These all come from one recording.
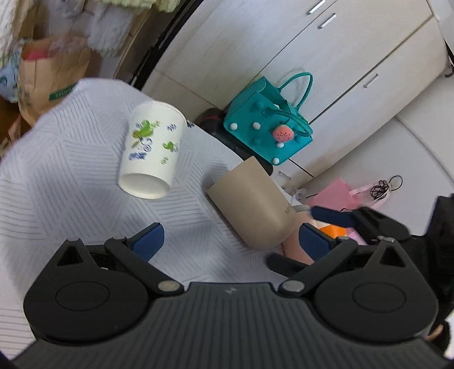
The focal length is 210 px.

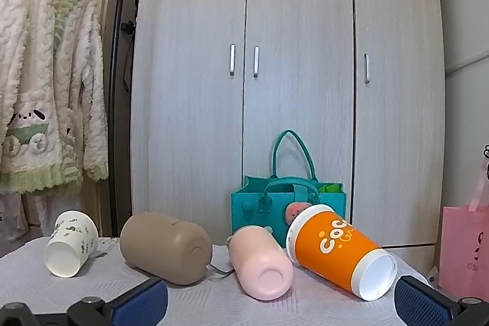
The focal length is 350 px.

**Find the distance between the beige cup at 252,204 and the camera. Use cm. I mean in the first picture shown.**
23.6 centimetres.

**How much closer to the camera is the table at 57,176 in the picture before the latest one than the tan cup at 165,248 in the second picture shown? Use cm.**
23.4 centimetres.

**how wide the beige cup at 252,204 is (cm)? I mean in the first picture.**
7.4 centimetres.

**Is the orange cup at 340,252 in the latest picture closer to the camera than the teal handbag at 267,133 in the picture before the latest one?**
Yes.

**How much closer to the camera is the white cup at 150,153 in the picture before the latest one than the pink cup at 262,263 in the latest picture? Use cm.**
18.2 centimetres.

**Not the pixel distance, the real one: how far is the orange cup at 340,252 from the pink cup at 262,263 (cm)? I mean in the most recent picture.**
9.3 centimetres.

